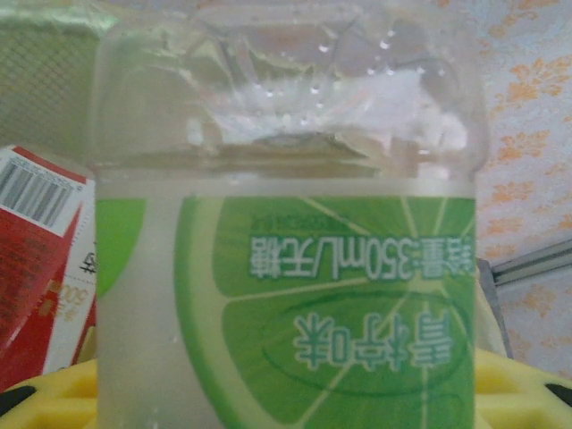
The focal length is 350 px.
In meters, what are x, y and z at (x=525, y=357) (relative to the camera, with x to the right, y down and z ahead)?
(0.419, 0.244, 0.597)

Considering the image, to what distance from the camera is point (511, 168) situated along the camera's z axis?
416 millimetres

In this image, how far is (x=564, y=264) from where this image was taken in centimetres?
56.1

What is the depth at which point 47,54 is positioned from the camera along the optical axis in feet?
0.43

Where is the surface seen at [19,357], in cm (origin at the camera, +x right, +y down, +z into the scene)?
(-8.3, 4.5, 11.0)

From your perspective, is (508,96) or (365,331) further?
(508,96)

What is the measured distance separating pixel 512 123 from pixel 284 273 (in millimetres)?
397

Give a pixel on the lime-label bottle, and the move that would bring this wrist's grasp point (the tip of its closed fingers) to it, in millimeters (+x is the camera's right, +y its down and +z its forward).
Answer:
(286, 295), offset (0, -23, -42)

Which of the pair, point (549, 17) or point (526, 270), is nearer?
point (549, 17)

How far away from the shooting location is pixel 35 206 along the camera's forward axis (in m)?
0.12

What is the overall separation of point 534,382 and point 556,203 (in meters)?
0.53

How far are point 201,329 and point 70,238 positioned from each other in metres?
0.09

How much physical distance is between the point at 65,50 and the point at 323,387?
0.15m

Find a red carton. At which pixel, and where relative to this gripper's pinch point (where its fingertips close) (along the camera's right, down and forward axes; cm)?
(40, 259), offset (-8.0, -2.0, 2.0)

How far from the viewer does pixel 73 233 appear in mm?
116

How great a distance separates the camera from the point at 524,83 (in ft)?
1.03

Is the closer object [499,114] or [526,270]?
[499,114]

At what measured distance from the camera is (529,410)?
0.187 feet

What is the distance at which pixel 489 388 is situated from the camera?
0.07 meters
